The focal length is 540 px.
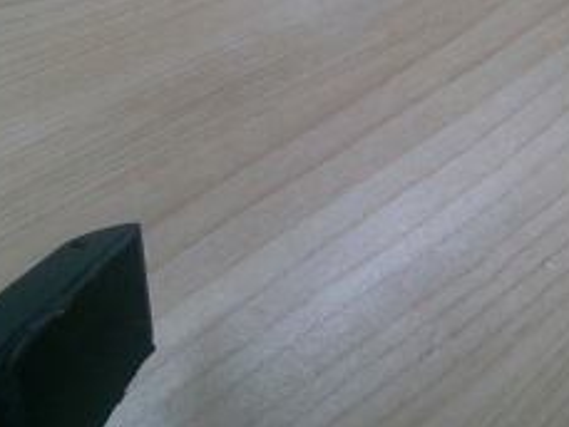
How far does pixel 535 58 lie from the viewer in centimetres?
15.2

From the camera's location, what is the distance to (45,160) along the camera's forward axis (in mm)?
148

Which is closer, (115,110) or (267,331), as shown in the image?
(267,331)

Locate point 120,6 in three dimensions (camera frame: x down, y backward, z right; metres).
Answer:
(-0.063, -0.169, -0.050)

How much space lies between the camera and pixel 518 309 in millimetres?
123

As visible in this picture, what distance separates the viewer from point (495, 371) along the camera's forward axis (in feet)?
0.39

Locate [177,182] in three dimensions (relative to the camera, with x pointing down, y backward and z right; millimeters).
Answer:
(-8, -143, -27)

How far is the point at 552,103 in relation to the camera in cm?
14.6

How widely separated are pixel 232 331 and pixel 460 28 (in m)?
0.11

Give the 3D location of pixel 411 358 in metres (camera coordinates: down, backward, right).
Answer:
(0.033, -0.120, 0.029)

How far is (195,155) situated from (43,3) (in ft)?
0.24

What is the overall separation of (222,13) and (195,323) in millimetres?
95

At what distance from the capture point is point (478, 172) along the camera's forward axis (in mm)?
138

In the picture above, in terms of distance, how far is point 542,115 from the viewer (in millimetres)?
144

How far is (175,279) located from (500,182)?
8.6cm

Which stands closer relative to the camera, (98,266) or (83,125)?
(98,266)

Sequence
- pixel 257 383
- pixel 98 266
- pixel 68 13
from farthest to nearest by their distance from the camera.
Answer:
pixel 68 13, pixel 257 383, pixel 98 266

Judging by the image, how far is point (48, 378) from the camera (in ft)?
0.22

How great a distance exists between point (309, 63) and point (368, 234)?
5.6 cm

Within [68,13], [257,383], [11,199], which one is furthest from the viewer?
[68,13]

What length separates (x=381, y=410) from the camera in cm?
11.6

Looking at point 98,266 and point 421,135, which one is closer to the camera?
point 98,266
